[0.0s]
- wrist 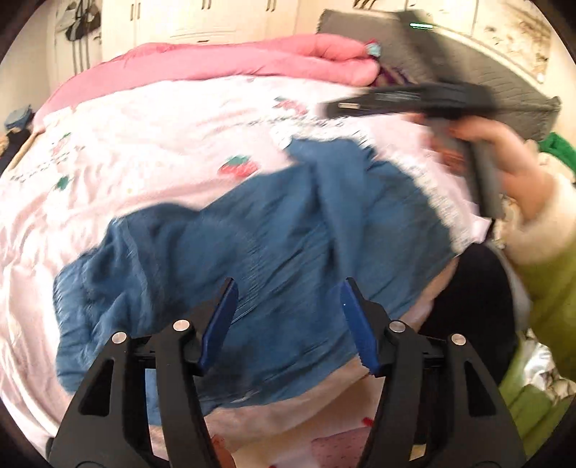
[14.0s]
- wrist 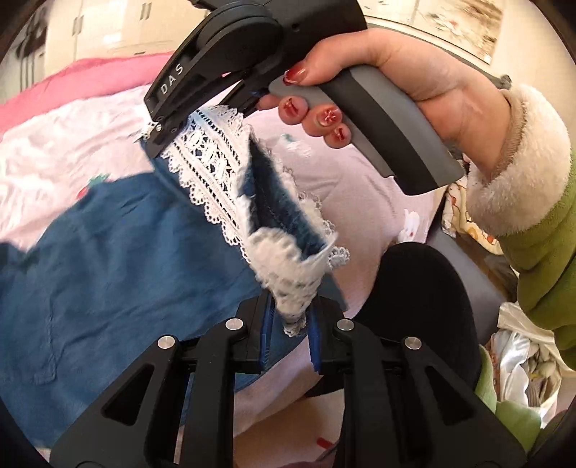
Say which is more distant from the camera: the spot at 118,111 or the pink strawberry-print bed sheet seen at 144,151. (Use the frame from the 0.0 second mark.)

the spot at 118,111

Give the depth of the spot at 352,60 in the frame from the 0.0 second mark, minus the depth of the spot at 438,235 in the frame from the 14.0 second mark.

306 millimetres

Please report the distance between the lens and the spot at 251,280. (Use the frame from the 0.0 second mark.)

approximately 173 millimetres

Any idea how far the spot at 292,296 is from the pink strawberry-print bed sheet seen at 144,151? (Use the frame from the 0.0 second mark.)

approximately 319 millimetres

